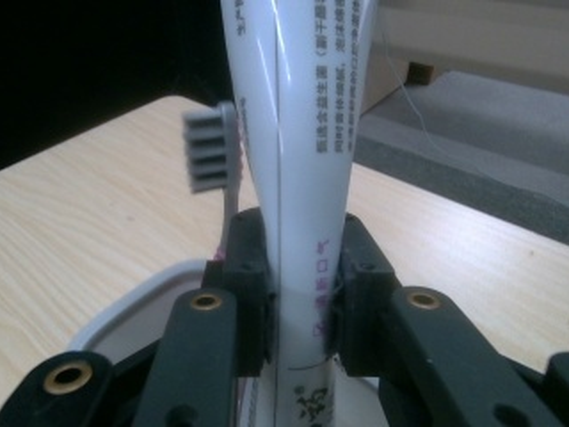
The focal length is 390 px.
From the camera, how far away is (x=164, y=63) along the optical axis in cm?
116.5

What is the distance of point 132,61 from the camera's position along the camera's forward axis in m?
1.06

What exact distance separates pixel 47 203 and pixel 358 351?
1.271ft

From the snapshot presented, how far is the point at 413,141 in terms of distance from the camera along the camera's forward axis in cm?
165.9

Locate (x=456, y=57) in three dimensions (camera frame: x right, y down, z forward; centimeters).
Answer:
(60.1, -54.9, 140.6)

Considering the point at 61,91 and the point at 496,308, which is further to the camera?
the point at 61,91

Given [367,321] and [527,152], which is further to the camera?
[527,152]

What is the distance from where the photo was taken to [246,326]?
77mm

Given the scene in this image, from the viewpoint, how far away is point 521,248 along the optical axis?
32.9 cm

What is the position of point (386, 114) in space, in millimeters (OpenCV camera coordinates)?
(469, -457, 1829)

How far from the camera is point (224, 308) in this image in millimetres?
68

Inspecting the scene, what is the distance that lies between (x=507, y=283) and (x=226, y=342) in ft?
0.99

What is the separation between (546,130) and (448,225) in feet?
5.60

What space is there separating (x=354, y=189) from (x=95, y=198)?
0.26m

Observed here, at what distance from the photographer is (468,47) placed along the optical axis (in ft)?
4.47

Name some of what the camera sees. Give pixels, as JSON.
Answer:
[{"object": "toothpaste tube", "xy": [297, 134]}]

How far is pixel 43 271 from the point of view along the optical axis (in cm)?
30.5

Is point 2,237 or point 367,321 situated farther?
point 2,237
